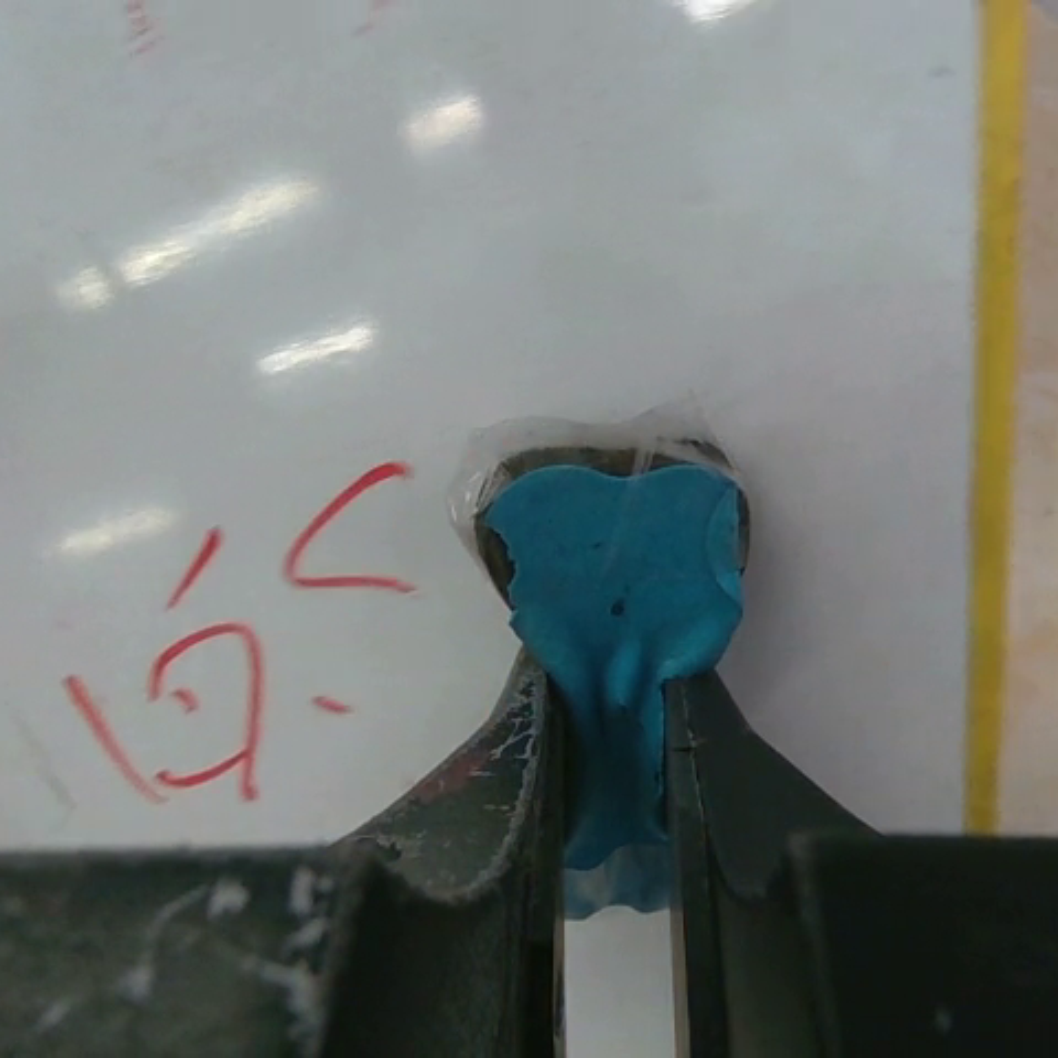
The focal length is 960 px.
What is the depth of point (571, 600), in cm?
12.0
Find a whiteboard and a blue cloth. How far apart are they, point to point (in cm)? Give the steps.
Whiteboard: pixel (40, 457), depth ~ 12.9 cm
Blue cloth: pixel (618, 541), depth ~ 11.9 cm
Gap across the image ~ 8.0 cm
Depth gap = 12.9 - 11.9 = 1.0 cm
Straight-line distance = sqrt(gap across the image**2 + depth gap**2) = sqrt(8.0**2 + 1.0**2) = 8.1 cm
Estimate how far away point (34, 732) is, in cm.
14.6
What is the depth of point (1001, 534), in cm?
31.6
